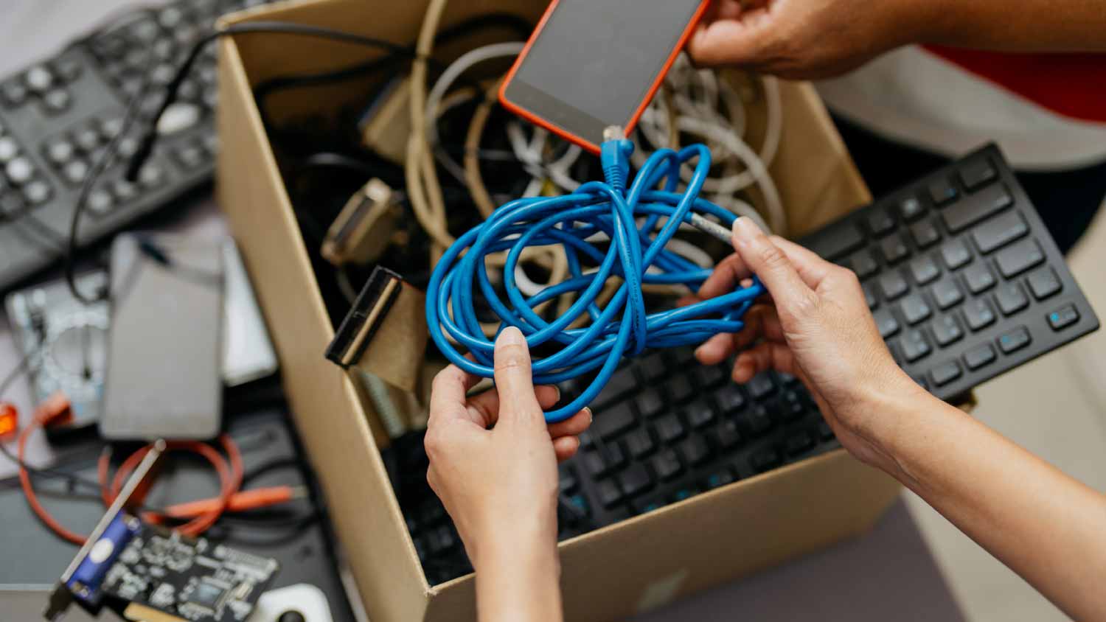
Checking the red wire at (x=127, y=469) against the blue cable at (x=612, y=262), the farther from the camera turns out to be the red wire.
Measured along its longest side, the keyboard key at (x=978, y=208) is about 4.2 centimeters.
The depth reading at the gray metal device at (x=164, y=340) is 83.7 centimeters.
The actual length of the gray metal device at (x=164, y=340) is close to 12.7 centimeters.
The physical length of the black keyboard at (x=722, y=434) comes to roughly 40.8 centimeters.
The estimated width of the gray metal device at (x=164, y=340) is 7.2 centimeters.
